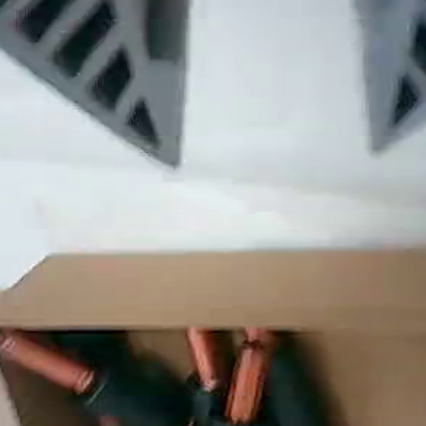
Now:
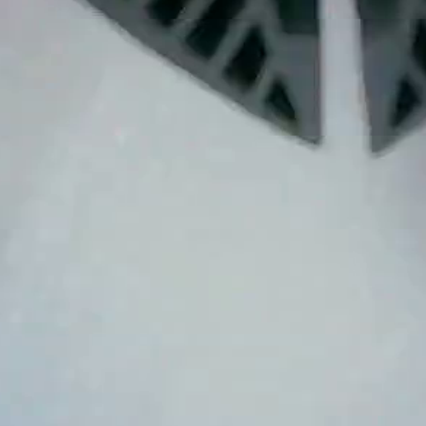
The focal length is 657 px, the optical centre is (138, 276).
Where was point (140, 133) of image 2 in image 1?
out of view
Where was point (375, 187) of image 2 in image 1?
out of view
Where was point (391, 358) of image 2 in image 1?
out of view
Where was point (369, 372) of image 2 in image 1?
out of view
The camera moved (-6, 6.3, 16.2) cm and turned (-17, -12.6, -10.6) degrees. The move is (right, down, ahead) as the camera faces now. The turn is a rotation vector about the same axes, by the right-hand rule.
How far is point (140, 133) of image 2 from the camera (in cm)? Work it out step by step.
Match in image 1: out of view, so can't triangulate
Estimated depth ≈ 16.8 cm
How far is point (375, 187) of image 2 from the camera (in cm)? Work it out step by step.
Match in image 1: out of view, so can't triangulate
Estimated depth ≈ 17.0 cm
